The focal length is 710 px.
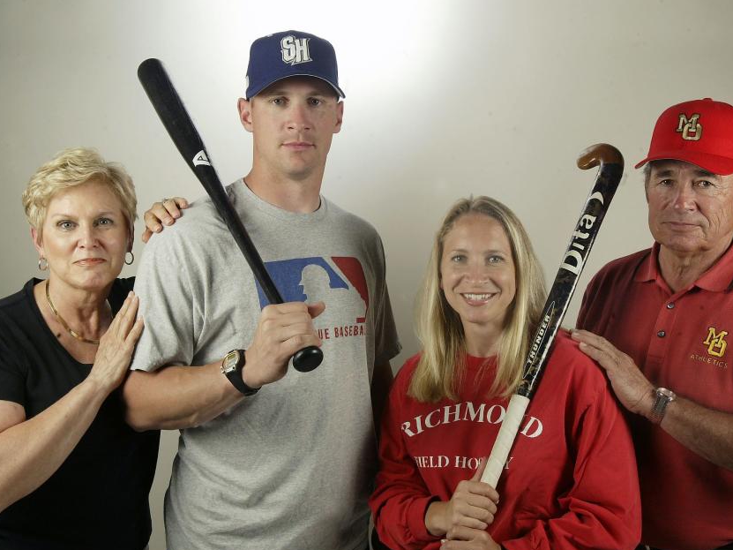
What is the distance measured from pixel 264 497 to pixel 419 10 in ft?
5.71

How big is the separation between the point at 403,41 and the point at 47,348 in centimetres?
157

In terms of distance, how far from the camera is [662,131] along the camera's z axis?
6.05 feet

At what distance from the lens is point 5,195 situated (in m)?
2.80

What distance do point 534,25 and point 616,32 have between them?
0.95ft

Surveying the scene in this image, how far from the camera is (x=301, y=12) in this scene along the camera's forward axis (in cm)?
257

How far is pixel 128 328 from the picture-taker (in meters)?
1.73

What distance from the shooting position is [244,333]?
5.81 ft

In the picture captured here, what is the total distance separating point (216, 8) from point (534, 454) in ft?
6.37

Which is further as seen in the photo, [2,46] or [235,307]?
[2,46]

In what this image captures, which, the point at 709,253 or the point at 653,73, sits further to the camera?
the point at 653,73

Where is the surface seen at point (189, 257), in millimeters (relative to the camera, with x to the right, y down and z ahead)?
(-430, -43, 1746)

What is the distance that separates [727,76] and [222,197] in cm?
188

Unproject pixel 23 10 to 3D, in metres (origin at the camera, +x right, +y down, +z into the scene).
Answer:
(-1.28, -0.99, 2.72)

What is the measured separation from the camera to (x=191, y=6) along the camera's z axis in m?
2.64

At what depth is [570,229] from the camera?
258 centimetres

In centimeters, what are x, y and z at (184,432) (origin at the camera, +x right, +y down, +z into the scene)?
(-47, 41, 187)

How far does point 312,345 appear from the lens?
1507 mm

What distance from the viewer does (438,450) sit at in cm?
175

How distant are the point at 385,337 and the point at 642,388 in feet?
2.55

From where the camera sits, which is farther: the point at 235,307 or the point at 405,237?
the point at 405,237
